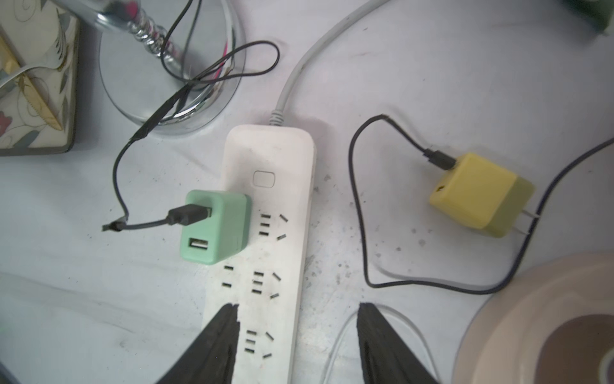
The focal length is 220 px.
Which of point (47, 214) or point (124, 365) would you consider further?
point (47, 214)

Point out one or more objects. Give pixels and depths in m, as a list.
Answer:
- power strip (265,232): 0.167 m
- green charger (213,229): 0.127 m
- yellow charger (478,195): 0.145 m

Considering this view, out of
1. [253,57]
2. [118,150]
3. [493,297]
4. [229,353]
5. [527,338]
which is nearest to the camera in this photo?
[229,353]

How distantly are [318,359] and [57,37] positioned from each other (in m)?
0.420

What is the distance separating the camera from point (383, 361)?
2.71 inches

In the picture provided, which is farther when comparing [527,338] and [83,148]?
[83,148]

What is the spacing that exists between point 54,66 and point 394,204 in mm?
391

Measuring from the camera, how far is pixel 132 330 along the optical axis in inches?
8.44

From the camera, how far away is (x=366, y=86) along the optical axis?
18.9 centimetres

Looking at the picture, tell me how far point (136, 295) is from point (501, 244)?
1.081ft

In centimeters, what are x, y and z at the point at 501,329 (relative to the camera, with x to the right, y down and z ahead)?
(13.5, 8.6, 14.5)

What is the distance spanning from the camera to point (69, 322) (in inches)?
8.96

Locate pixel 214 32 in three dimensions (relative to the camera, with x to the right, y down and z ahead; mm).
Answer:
(-80, -138, 198)

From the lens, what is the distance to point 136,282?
21.7 cm

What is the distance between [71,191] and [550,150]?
1.486 feet

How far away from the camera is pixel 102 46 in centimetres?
22.0

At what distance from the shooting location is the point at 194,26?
201mm

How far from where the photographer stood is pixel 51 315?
23.2 centimetres
